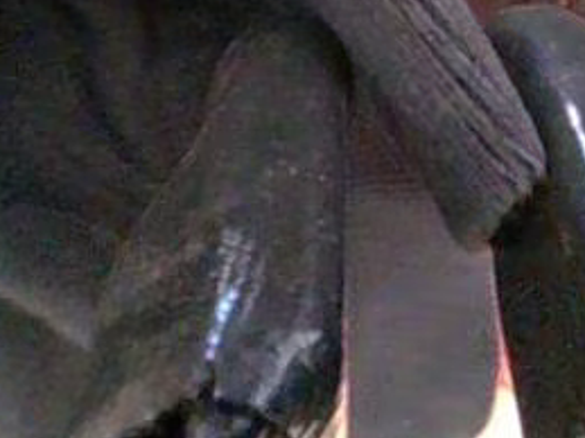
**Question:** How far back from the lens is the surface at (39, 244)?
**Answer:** 0.104 meters

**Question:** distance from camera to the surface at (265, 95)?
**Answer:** 0.070 meters

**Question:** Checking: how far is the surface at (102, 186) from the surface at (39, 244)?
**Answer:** 0.010 meters

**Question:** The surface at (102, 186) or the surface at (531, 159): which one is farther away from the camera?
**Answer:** the surface at (102, 186)

